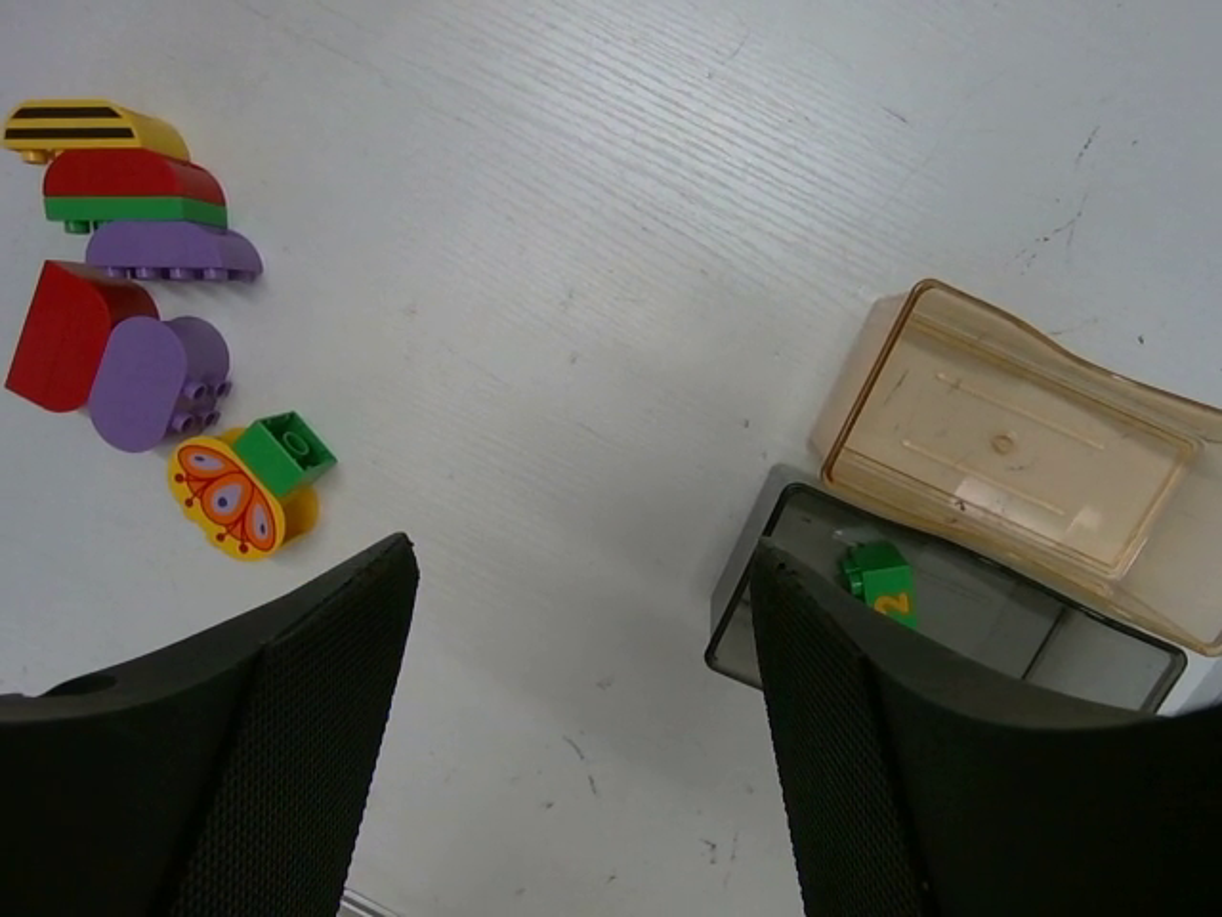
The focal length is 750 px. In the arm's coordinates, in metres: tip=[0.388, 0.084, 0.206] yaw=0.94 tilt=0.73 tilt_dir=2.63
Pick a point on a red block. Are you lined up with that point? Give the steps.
Red block: pixel (79, 304)
Spot straight below the gripper: (644, 437)
Gap right in the picture ≈ -0.247 m
Gap up in the picture ≈ 0.057 m
Picture right, in the arm's axes = (cos(yaw), sin(yaw)) = (cos(0.94), sin(0.94)) = (0.590, 0.808)
Picture up, in the arm's axes = (-sin(yaw), cos(yaw)) = (-0.808, 0.590)
Move = gap right × picture right + gap up × picture up = -0.247 × (0.590, 0.808) + 0.057 × (-0.808, 0.590) = (-0.192, -0.166) m
Target = tip + move = (0.388, 0.084) + (-0.192, -0.166) = (0.196, -0.082) m
Distance to move = √((-0.192)² + (-0.166)²) = 0.254 m
Lined up (within 0.02 m)? 0.254 ≥ 0.02, so no
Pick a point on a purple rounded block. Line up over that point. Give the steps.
Purple rounded block: pixel (163, 373)
Spot straight below the gripper: (644, 437)
Gap right in the picture ≈ -0.210 m
Gap up in the picture ≈ 0.027 m
Picture right, in the arm's axes = (cos(yaw), sin(yaw)) = (cos(0.94), sin(0.94)) = (0.590, 0.808)
Picture up, in the arm's axes = (-sin(yaw), cos(yaw)) = (-0.808, 0.590)
Move = gap right × picture right + gap up × picture up = -0.210 × (0.590, 0.808) + 0.027 × (-0.808, 0.590) = (-0.146, -0.154) m
Target = tip + move = (0.388, 0.084) + (-0.146, -0.154) = (0.242, -0.070) m
Distance to move = √((-0.146)² + (-0.154)²) = 0.212 m
Already lined up (within 0.02 m)? 0.212 ≥ 0.02, so no
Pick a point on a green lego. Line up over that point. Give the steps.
Green lego: pixel (277, 447)
Spot straight below the gripper: (644, 437)
Gap right in the picture ≈ -0.159 m
Gap up in the picture ≈ -0.005 m
Picture right, in the arm's axes = (cos(yaw), sin(yaw)) = (cos(0.94), sin(0.94)) = (0.590, 0.808)
Picture up, in the arm's axes = (-sin(yaw), cos(yaw)) = (-0.808, 0.590)
Move = gap right × picture right + gap up × picture up = -0.159 × (0.590, 0.808) + (-0.005) × (-0.808, 0.590) = (-0.090, -0.131) m
Target = tip + move = (0.388, 0.084) + (-0.090, -0.131) = (0.298, -0.047) m
Distance to move = √((-0.090)² + (-0.131)²) = 0.159 m
Already lined up (within 0.02 m)? 0.159 ≥ 0.02, so no
